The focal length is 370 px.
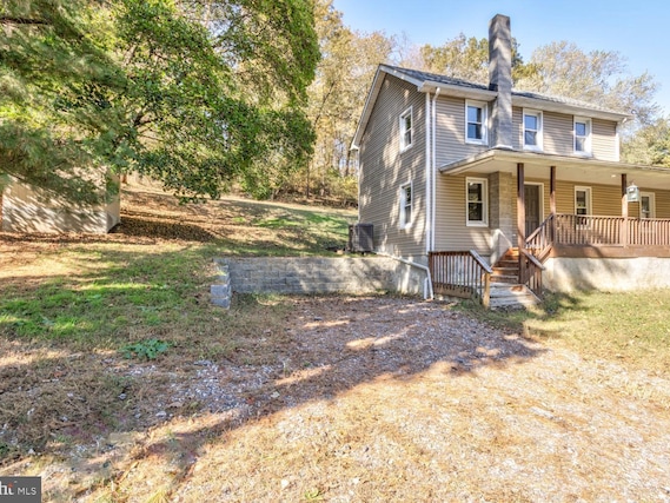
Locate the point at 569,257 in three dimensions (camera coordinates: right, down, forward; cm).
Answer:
(617, 16, 959)

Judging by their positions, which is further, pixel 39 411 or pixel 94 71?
pixel 94 71

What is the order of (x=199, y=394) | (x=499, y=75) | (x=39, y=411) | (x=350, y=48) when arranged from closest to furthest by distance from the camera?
(x=39, y=411) → (x=199, y=394) → (x=499, y=75) → (x=350, y=48)

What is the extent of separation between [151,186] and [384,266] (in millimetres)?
17757

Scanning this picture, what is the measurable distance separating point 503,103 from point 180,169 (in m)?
9.47

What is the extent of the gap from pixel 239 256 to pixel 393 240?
5.28 meters

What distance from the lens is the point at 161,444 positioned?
2.75 metres

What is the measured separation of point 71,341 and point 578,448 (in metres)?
5.37

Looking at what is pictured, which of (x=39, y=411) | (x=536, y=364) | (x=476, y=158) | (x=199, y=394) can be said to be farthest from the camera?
(x=476, y=158)

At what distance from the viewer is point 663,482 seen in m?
2.67

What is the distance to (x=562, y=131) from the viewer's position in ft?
39.3

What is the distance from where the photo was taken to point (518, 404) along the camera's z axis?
3754mm

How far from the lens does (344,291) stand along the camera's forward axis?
33.1 feet

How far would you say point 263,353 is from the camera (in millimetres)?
4715

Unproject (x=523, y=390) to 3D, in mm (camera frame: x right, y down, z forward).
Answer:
(2144, 1582, 4149)

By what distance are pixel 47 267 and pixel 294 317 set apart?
5.18 metres

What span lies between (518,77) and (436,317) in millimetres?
30711

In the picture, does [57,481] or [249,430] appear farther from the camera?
[249,430]

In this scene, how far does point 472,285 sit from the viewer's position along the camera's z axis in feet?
28.2

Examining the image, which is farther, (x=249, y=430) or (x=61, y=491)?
(x=249, y=430)

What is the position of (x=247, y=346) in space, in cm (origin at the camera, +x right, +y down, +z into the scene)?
(-117, 128, 492)

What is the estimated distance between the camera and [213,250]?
1060cm

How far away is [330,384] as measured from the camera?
156 inches
